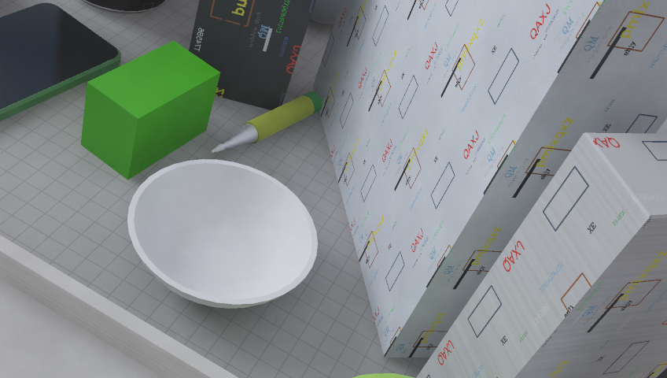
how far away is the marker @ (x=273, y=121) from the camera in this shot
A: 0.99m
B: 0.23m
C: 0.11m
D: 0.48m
D: 0.48m
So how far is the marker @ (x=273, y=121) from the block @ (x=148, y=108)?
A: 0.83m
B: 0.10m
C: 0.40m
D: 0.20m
B: 0.10m
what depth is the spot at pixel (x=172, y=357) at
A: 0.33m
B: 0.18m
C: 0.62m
A: 0.33m
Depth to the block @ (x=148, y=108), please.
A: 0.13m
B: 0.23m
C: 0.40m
C: 0.40m
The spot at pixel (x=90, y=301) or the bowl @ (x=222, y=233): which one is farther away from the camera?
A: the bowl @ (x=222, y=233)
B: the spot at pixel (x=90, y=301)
A: the bowl @ (x=222, y=233)
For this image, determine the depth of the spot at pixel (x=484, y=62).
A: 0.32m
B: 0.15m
A: 0.32m
